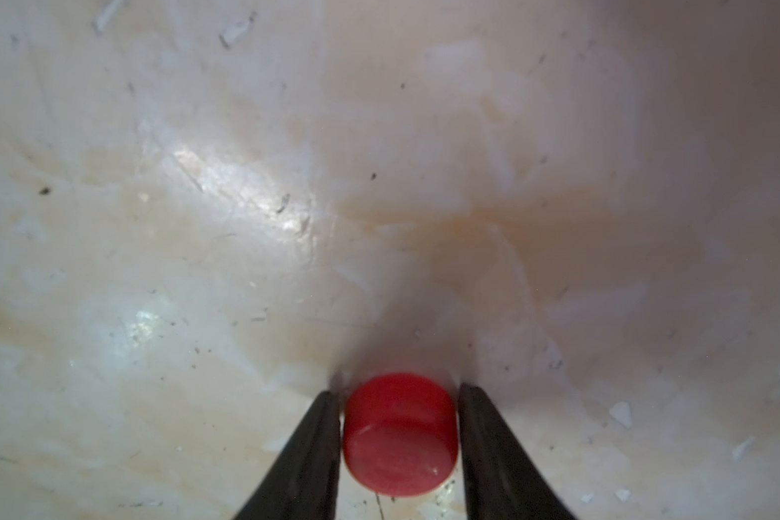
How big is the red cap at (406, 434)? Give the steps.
Real span ~ 2.9 cm
Edge pixels: (343, 434), (457, 434)
Apparent span = 457 - 343 = 114 px
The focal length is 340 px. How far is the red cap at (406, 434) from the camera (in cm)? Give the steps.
Distance from the camera = focal length * real span / apparent span = 340 * 2.9 / 114 = 8.6 cm
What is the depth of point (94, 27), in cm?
6.4
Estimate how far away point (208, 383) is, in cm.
9.5
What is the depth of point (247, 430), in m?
0.102
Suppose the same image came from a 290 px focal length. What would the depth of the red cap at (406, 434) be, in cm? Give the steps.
Distance from the camera = focal length * real span / apparent span = 290 * 2.9 / 114 = 7.4 cm
